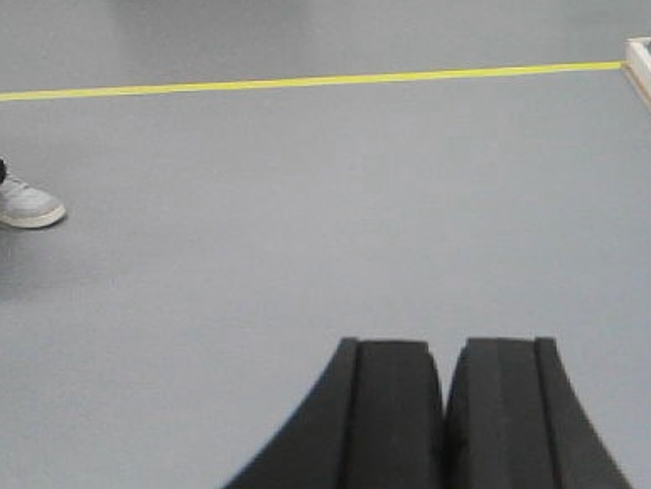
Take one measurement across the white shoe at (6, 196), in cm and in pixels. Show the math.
Actual size ~ 10.0 cm
Edge pixels: (3, 221), (10, 176)
Apparent size = sqrt((10 - 3)**2 + (221 - 176)**2) = 46 px
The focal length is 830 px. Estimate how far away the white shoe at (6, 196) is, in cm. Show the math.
Depth = focal length * actual size / apparent size = 830 * 10.0 / 46 = 180.4 cm
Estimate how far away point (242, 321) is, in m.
1.521
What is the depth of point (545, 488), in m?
0.106
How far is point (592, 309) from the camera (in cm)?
151.7
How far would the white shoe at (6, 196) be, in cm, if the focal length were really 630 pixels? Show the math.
Depth = focal length * actual size / apparent size = 630 * 10.0 / 46 = 137.0 cm
